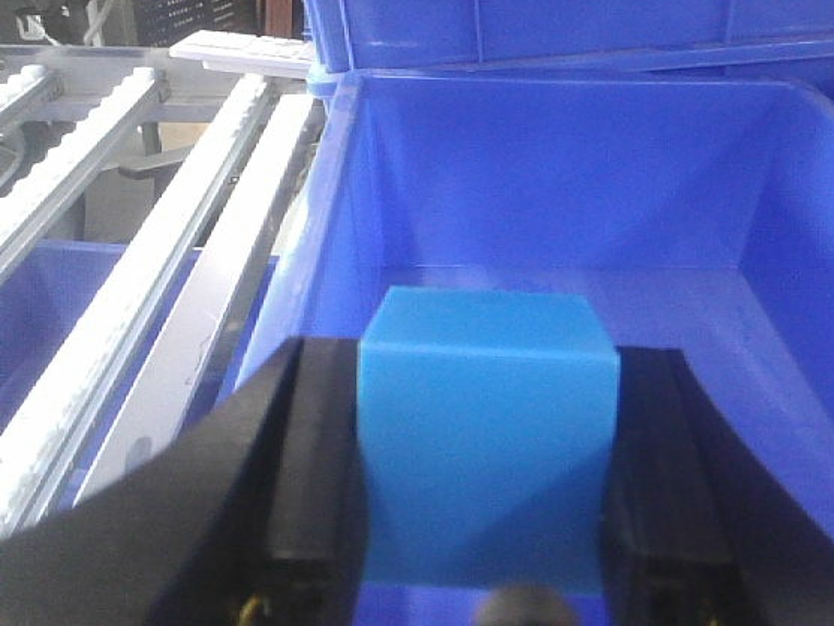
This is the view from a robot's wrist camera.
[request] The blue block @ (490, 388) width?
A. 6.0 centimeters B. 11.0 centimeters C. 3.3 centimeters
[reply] C. 3.3 centimeters
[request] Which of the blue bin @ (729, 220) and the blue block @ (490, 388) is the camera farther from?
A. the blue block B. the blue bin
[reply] B. the blue bin
